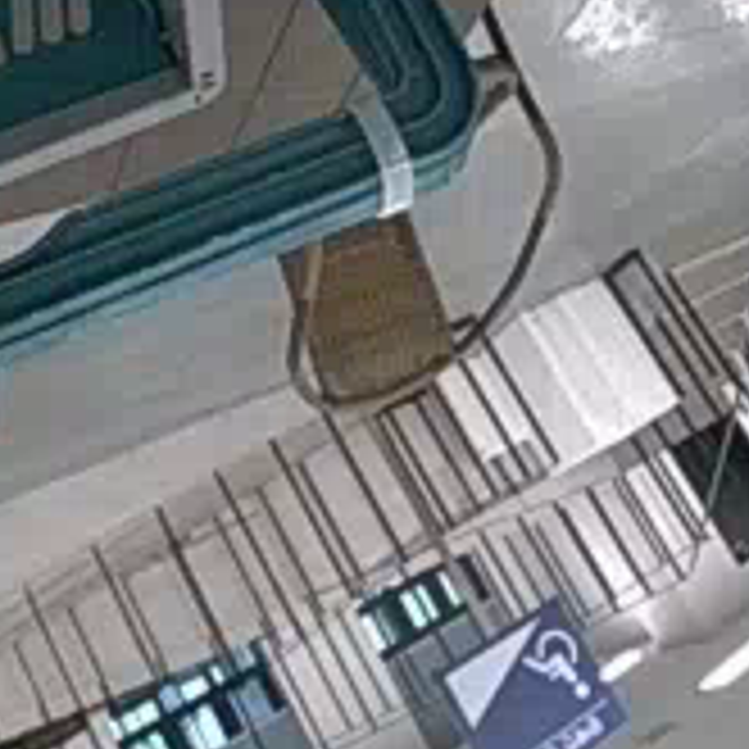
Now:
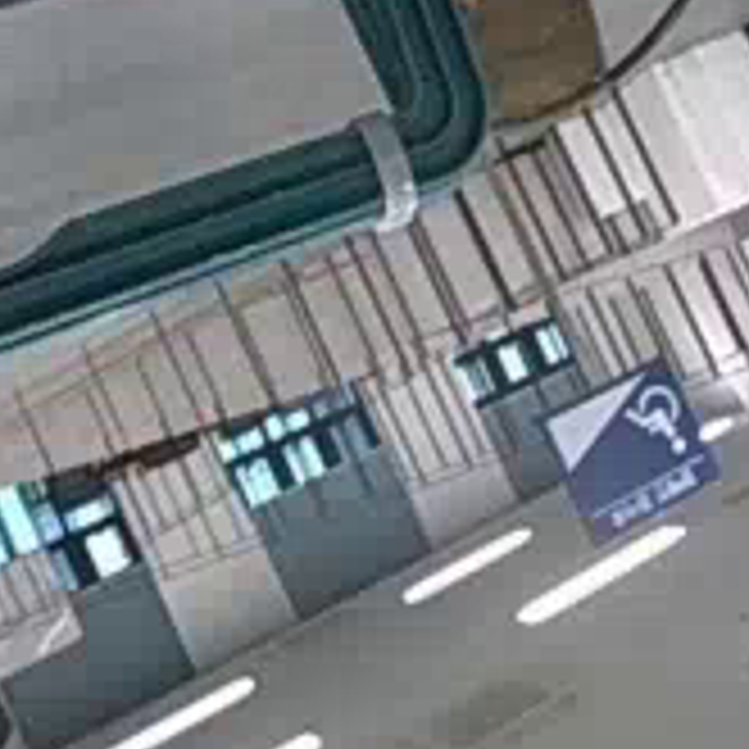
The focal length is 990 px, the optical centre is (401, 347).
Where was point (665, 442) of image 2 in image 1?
[567, 688]
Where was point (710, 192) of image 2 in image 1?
[587, 429]
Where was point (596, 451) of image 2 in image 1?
[498, 704]
